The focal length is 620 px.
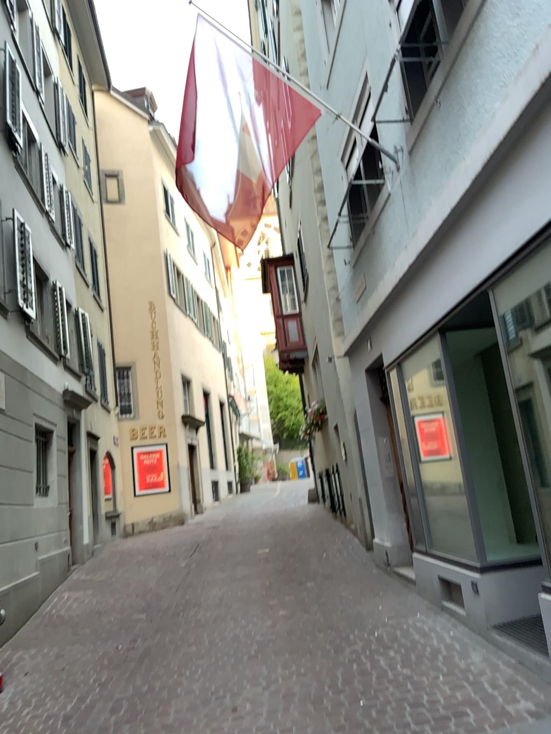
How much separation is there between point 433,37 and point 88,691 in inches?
209

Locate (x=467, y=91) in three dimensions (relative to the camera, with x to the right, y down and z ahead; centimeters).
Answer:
(118, -169, 381)

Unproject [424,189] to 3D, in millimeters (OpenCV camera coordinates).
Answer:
(1118, -1327, 4648)

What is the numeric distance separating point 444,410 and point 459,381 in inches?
12.7

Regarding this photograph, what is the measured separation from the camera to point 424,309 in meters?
4.96

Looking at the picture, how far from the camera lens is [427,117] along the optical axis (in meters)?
4.71

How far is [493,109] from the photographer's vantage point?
3.31m

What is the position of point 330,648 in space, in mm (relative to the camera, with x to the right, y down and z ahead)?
(410, 2173, 4723)

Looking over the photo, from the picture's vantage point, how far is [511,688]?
140 inches

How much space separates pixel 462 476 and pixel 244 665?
2.18 meters

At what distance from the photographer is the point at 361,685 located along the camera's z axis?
398 cm

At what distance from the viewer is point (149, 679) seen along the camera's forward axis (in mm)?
4664

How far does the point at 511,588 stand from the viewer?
14.6 ft

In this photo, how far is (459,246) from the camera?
421cm

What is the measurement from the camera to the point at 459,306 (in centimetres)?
423
